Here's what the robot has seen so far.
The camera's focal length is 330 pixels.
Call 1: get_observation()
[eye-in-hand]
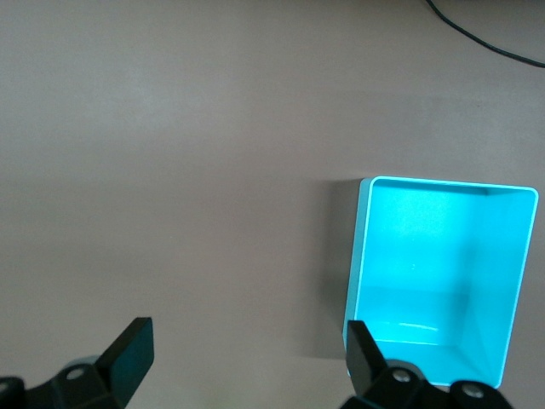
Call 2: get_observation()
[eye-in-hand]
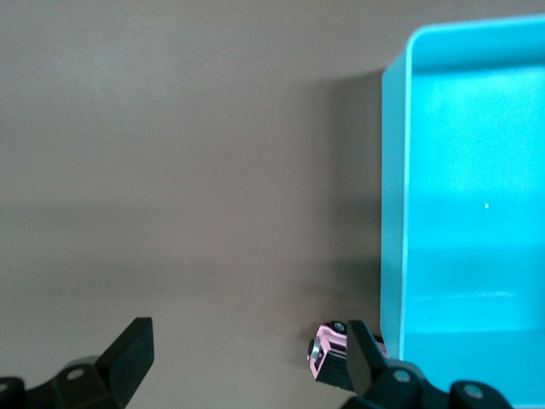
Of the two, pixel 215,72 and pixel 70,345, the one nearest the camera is pixel 215,72.
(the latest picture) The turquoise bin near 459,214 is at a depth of thirty-four centimetres.
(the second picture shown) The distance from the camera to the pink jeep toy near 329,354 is thirty-two centimetres.
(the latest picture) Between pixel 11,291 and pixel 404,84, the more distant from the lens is pixel 11,291.
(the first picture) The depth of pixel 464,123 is fifty-four centimetres.
